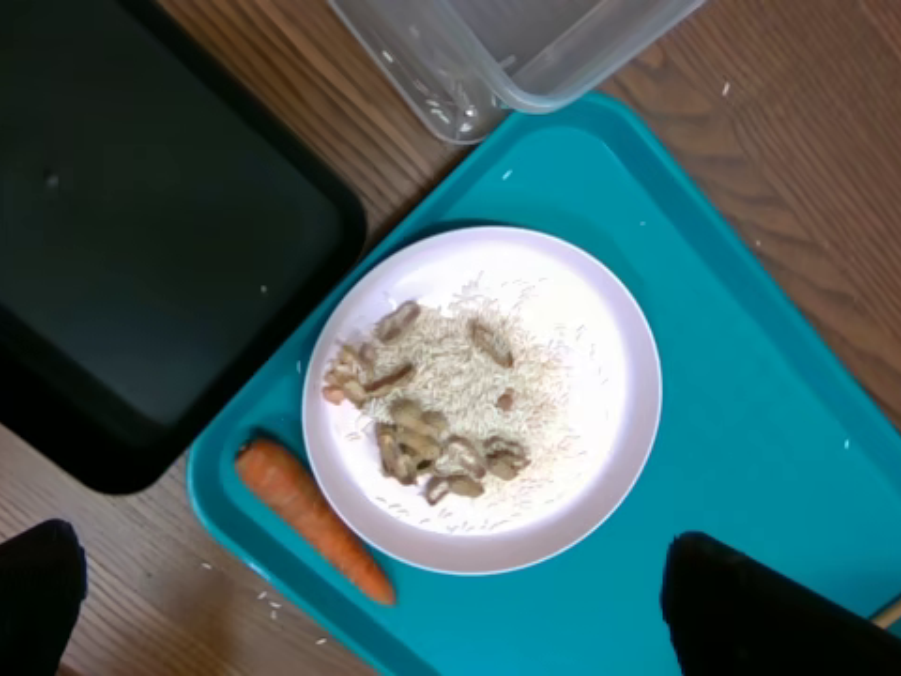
the white bowl at column 505, row 256_width = 7.4 inches
the carrot at column 274, row 476 distance from lens = 12.1 inches
the white bowl at column 505, row 256 distance from viewpoint = 12.2 inches
